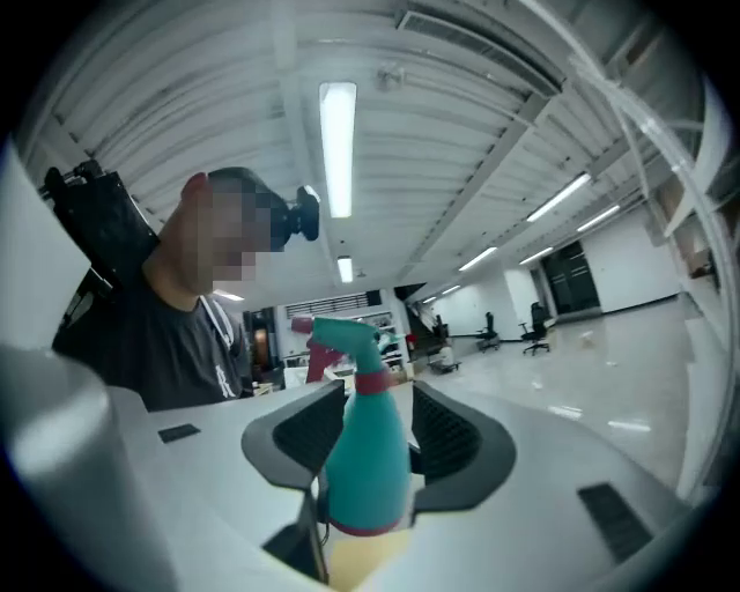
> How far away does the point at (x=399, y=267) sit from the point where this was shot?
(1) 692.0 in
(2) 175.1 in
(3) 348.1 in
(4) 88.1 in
(2)
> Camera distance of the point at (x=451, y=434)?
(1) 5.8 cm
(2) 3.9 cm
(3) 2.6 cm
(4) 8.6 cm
(1)
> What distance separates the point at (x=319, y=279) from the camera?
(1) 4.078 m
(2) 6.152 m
(1)
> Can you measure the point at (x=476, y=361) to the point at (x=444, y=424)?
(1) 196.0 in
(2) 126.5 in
(1)
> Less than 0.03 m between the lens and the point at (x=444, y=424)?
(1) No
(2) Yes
(1)
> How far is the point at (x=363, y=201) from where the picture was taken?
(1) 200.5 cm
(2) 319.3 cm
(1)
